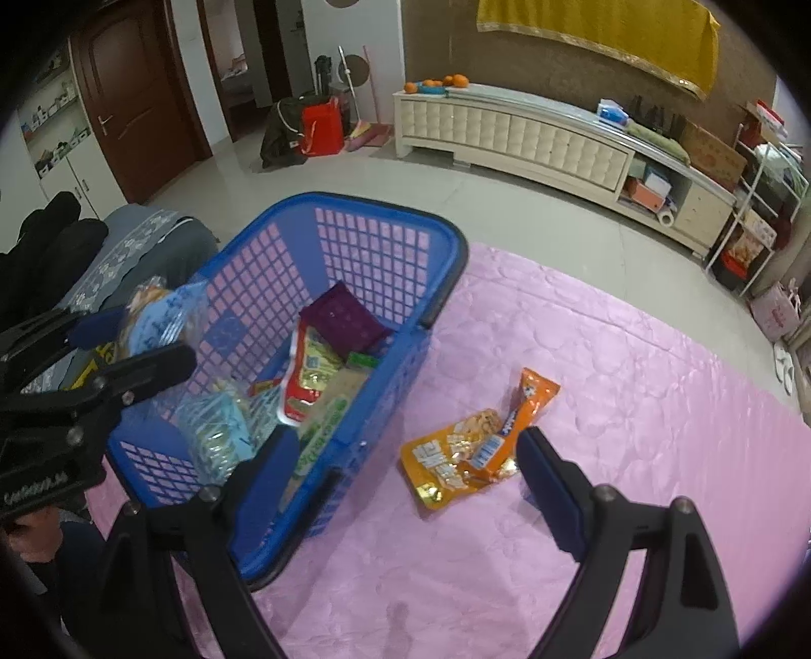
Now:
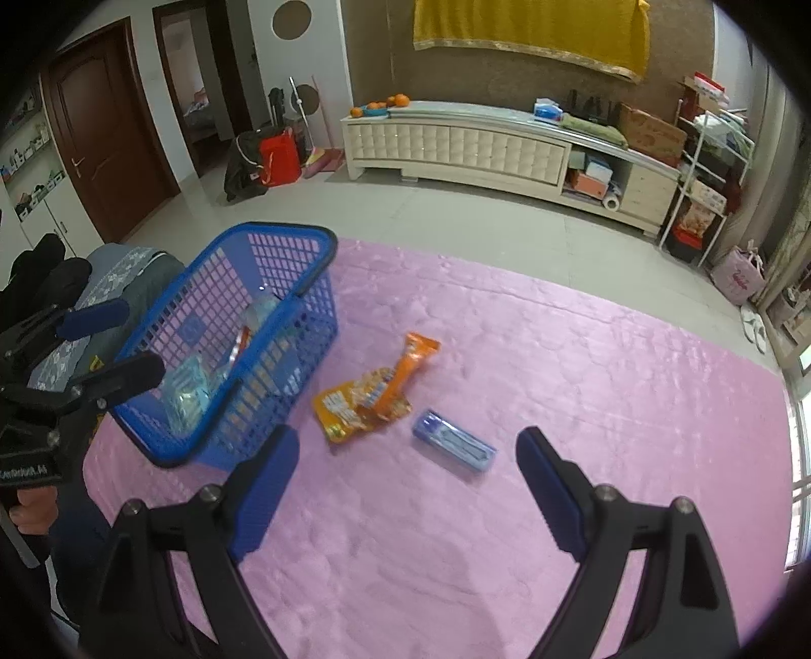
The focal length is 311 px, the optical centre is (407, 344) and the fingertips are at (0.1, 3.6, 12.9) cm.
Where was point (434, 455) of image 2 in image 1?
[540, 521]
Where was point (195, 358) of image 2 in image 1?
[227, 391]
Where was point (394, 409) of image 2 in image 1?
[503, 467]
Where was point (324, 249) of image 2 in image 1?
[443, 249]
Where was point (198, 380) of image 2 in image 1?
[233, 426]
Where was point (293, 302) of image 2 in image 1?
[417, 333]
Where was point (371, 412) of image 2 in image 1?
[479, 473]
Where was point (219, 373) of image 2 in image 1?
[264, 400]
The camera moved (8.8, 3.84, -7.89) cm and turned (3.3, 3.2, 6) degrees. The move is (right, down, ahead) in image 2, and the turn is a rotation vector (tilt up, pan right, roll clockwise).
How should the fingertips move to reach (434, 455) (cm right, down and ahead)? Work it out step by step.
Match in image 1: (540, 521)
Lens distortion: too large to triangulate
Estimated depth ≈ 28.2 cm
Right of the camera ≈ 2.6 cm
Down from the camera ≈ 10.5 cm
From the fingertips = (right, down, depth) - fingertips = (2.6, 10.5, 28.2) - (0.1, 3.6, 12.9) = (2.5, 6.9, 15.3) cm
Is that point where the fingertips would close? no
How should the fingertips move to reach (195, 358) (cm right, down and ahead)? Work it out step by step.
Match in image 1: (227, 391)
Lens distortion: significant, but it mostly cancels in the depth
Without the rotation = (227, 391) rotated by (-3.3, -3.2, -6) degrees = (208, 432)
Shift in y = 432 - 358 = 74 px
Pixels from centre = 432 - 344 = 88 px
Depth = (focal length * move down - pixels from centre * move ahead) / shift = (311 * 3.84 - 88 * (-7.89)) / 74 = (1194.24 - (-694.32)) / 74 = 1888.56 / 74 = 25.5 cm
Right of the camera ≈ -21.0 cm
Down from the camera ≈ 1.3 cm
From the fingertips = (right, down, depth) - fingertips = (-21.0, 1.3, 25.5) - (0.1, 3.6, 12.9) = (-21.1, -2.3, 12.6) cm
Is that point where the fingertips would close? no
